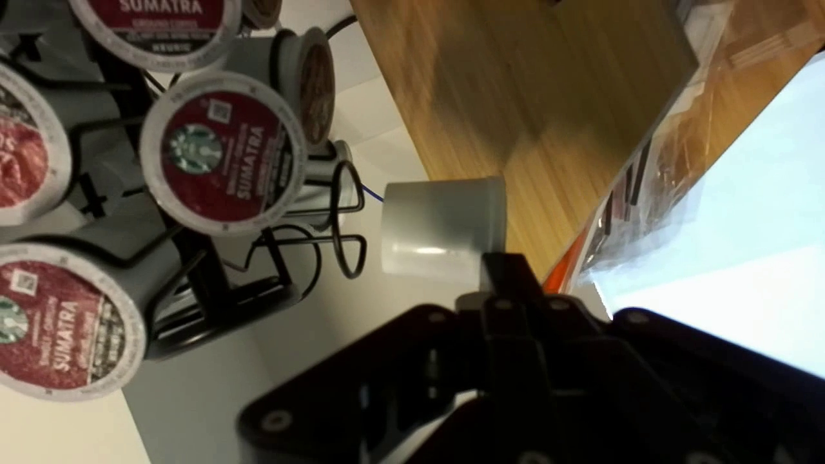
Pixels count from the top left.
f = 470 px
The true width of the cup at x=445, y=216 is 1.9 inches.
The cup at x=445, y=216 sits 7.0 inches from the camera.
